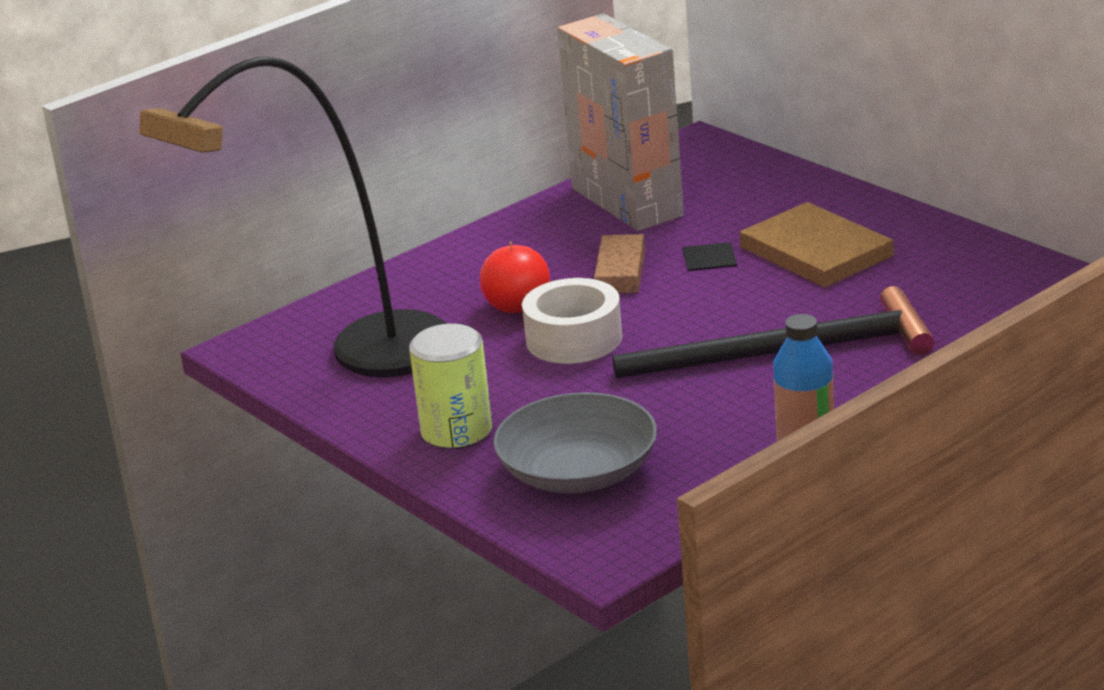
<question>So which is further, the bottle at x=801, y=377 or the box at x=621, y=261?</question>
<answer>the box</answer>
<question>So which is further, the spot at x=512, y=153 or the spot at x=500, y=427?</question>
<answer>the spot at x=512, y=153</answer>
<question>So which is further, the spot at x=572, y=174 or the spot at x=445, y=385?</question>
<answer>the spot at x=572, y=174</answer>
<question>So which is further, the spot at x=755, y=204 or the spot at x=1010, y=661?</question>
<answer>the spot at x=755, y=204</answer>
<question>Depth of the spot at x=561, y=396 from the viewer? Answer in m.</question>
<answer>~2.30 m</answer>
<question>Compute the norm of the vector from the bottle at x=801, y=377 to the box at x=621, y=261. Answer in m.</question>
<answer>~0.47 m</answer>
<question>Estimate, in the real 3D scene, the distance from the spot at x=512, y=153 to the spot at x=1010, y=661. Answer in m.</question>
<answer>~1.08 m</answer>
